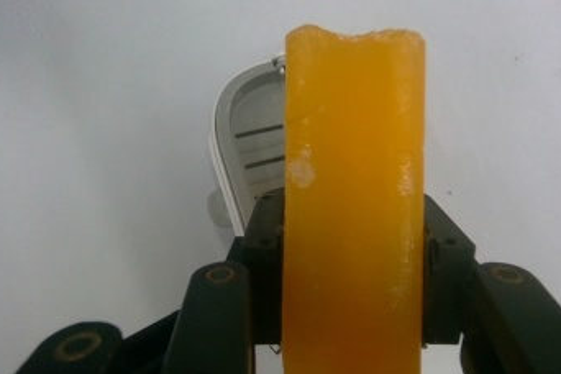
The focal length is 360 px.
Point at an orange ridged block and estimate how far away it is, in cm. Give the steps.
Position in the image: (353, 76)
Endpoints: (285, 209), (421, 211)
Apparent span = √((421 − 285)² + (211 − 209)²) = 136 px
Actual span ≈ 2.8 cm
Distance = focal length × actual span ÷ apparent span = 360 × 2.8 ÷ 136 = 7.4 cm
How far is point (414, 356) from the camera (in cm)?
7.5
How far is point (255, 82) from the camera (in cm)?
17.4
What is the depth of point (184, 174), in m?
0.217
